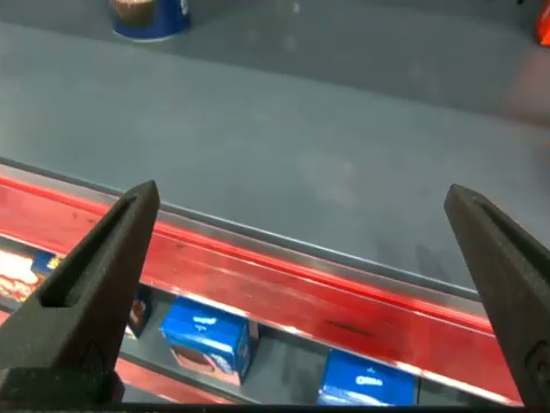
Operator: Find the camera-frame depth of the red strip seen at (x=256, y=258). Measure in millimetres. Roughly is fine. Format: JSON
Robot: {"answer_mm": 173}
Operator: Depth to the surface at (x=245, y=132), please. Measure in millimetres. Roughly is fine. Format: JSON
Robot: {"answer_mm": 218}
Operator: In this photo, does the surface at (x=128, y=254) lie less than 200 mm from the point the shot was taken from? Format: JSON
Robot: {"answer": true}
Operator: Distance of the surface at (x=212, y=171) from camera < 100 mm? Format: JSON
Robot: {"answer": false}
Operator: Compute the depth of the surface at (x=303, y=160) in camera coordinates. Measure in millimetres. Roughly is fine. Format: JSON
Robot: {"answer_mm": 203}
